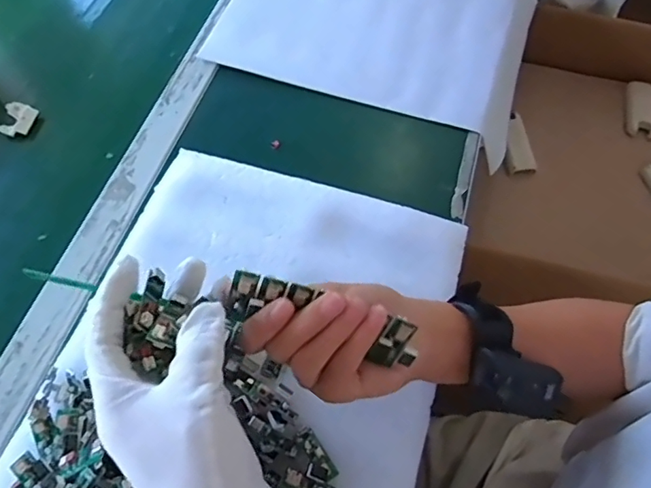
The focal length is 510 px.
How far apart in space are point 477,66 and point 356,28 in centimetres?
15.0

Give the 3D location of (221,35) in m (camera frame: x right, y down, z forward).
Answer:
(-0.120, -0.240, 0.593)

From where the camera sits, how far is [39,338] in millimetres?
427

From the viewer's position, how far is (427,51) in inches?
23.40

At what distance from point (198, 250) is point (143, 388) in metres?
0.189

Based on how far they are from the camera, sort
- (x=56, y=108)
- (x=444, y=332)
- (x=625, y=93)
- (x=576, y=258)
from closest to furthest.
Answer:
1. (x=444, y=332)
2. (x=56, y=108)
3. (x=576, y=258)
4. (x=625, y=93)

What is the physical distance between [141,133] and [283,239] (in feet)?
0.693

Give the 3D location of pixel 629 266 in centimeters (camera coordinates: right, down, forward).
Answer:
(41.3, 3.1, 68.2)

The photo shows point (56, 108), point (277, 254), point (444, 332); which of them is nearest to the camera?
point (444, 332)

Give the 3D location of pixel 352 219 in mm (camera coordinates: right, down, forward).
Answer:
(24, -22, 454)

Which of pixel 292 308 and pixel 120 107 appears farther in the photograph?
pixel 120 107

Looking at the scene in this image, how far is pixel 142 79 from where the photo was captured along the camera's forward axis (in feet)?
1.882

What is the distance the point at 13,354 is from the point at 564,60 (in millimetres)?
833

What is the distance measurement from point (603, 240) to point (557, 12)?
1.129ft

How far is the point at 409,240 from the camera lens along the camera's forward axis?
448mm

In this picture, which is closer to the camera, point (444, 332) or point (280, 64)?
point (444, 332)

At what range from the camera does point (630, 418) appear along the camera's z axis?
35.3 centimetres

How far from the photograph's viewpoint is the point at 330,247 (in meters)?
0.440

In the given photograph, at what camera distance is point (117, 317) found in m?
0.278

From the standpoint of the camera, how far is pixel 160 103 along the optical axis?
0.555m

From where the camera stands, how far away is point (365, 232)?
44.9cm

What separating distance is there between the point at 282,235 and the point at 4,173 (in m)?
0.293

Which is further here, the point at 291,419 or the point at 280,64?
the point at 280,64
